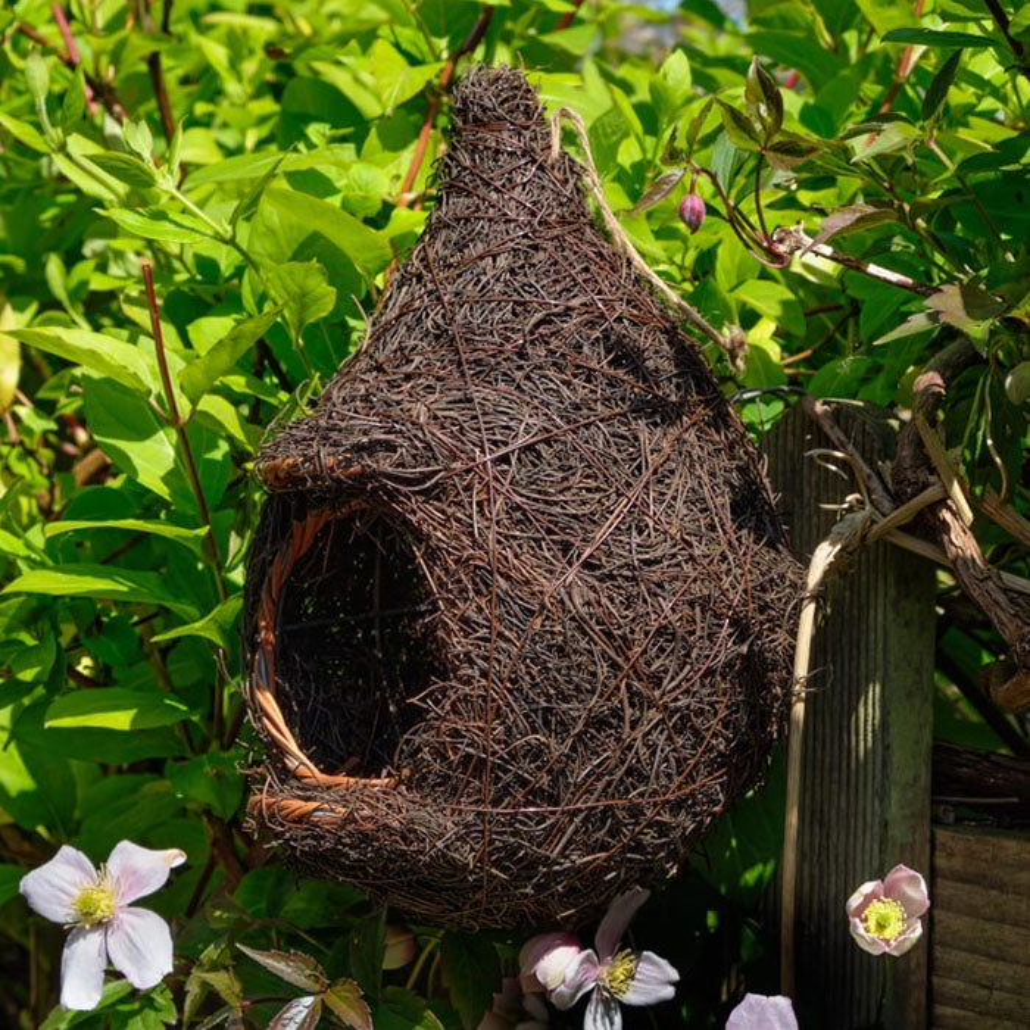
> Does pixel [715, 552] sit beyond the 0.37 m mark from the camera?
yes
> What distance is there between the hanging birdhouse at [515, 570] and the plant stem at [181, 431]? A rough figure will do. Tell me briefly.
Somewhere around 0.21 m.
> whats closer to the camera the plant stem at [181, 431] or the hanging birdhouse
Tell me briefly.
the hanging birdhouse
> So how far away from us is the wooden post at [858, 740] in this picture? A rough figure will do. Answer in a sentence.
I'd say 0.95 m.
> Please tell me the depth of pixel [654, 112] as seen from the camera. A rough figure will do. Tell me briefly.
Roughly 1.12 m.
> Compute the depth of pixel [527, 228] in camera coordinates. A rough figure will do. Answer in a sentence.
That's 0.91 m.
